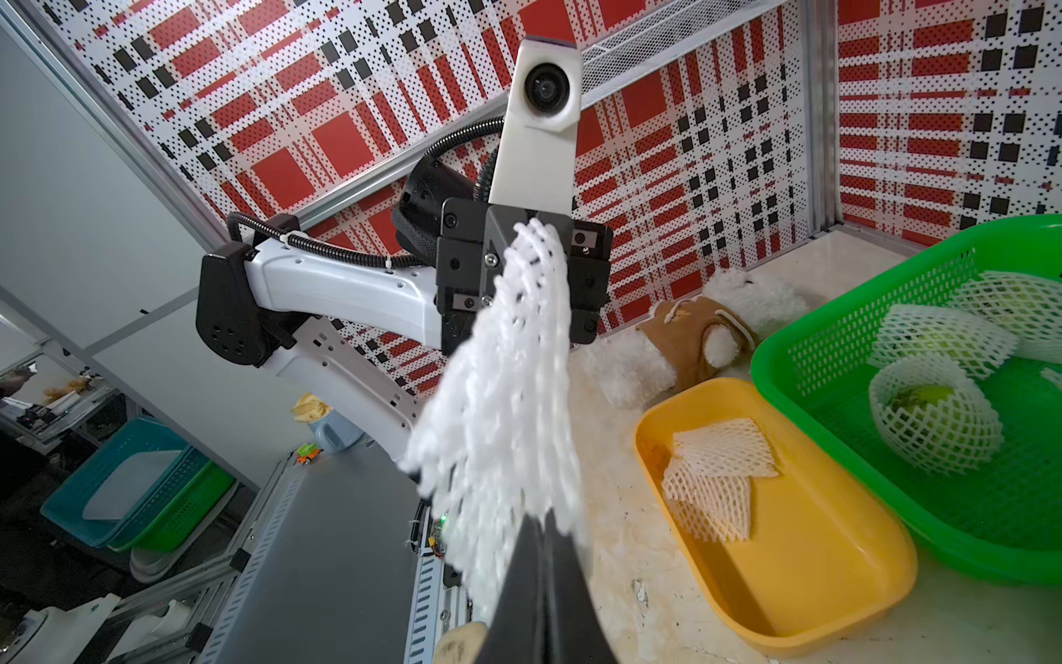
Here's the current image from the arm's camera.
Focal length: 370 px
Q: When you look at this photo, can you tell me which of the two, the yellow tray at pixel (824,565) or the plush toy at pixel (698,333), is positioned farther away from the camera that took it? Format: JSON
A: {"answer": "plush toy"}
